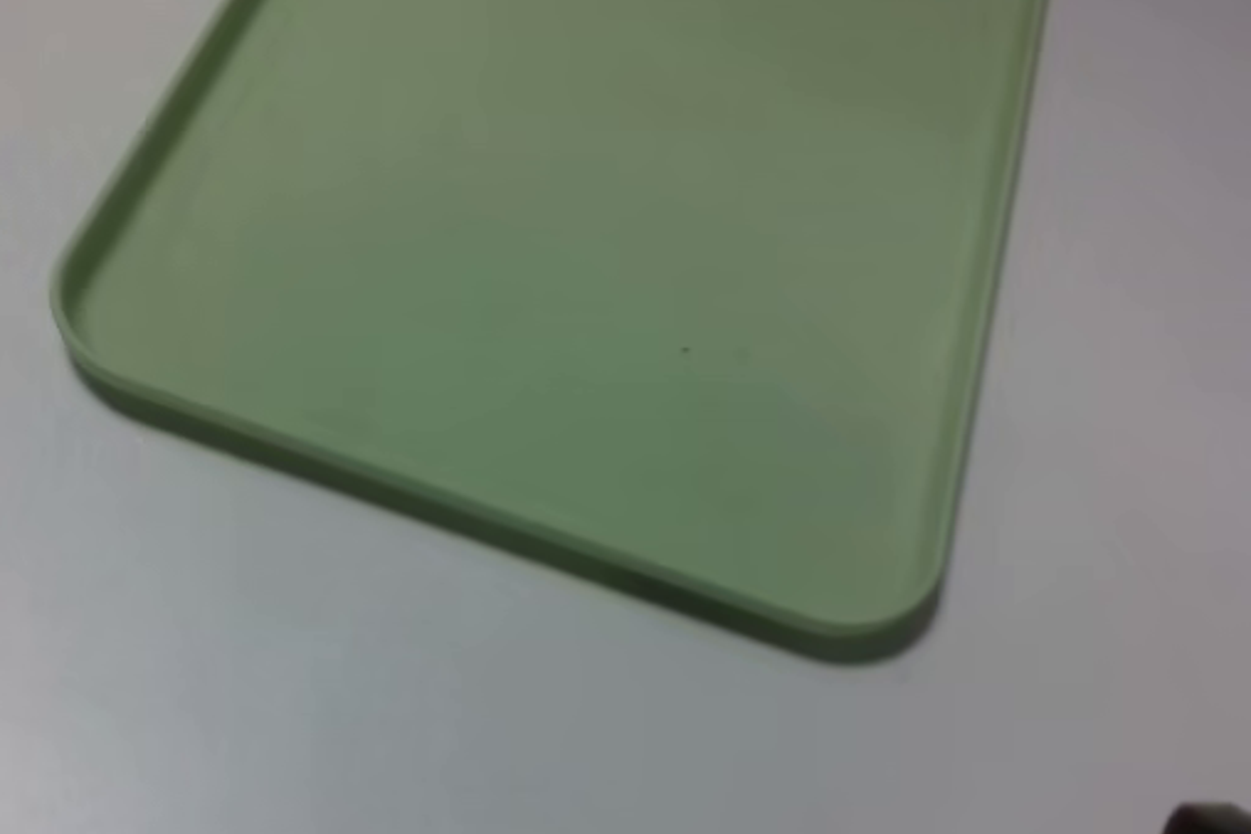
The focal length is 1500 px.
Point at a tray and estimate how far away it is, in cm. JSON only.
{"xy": [613, 243], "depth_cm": 46.4}
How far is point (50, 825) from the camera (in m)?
0.354
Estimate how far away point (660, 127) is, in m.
0.492
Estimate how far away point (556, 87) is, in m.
0.495
